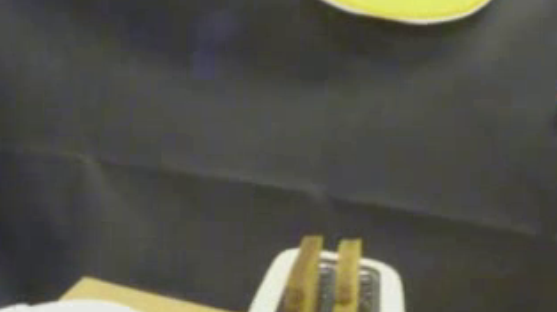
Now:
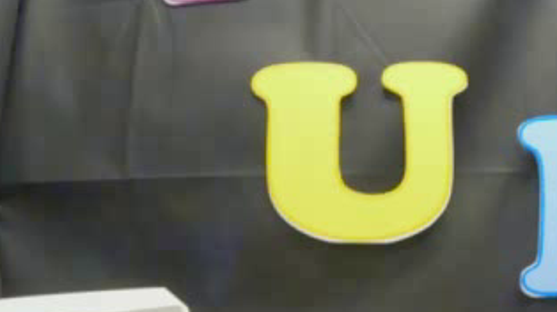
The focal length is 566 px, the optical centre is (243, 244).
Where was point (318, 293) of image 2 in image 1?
[323, 71]
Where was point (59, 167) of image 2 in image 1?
out of view
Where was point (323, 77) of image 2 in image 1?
out of view
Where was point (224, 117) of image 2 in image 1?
out of view
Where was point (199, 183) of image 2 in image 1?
out of view
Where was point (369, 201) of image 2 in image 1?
out of view
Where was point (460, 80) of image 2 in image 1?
out of view
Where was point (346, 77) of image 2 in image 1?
out of view
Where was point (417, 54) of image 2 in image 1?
out of view
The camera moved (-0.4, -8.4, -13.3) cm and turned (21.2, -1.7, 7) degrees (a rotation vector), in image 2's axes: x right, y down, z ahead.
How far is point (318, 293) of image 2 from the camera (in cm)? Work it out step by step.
Match in image 1: (323, 71)
Lens distortion: too large to triangulate
Estimated depth ≈ 93.3 cm
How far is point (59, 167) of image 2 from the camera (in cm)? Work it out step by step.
Match in image 1: out of view, so can't triangulate
Estimated depth ≈ 104.0 cm
